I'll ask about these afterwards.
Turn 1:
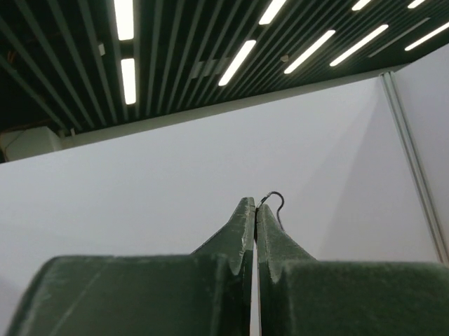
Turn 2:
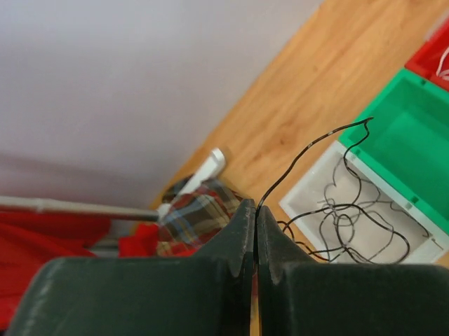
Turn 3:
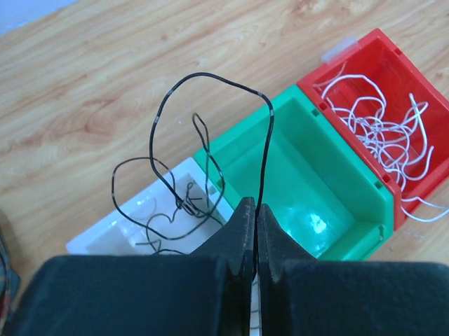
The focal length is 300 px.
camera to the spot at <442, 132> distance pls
0.30 m
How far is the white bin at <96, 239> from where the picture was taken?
0.25 m
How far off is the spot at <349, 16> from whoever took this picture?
0.40 m
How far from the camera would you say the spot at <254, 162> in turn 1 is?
0.79 m
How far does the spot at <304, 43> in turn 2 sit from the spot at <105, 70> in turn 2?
0.35 m
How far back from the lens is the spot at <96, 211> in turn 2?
0.53 m
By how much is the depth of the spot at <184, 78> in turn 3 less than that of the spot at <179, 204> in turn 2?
0.19 m
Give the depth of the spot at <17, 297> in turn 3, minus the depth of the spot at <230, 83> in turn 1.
-3.65 m
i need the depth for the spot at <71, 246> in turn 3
0.24 m
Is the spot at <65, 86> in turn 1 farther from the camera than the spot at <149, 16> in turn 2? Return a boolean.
true
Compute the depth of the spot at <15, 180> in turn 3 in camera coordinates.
0.34 m
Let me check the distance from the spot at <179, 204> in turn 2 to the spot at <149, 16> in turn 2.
0.30 m
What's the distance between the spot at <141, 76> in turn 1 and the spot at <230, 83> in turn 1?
1.15 m
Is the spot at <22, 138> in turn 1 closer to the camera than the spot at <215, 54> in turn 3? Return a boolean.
false
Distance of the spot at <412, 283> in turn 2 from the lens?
0.03 m
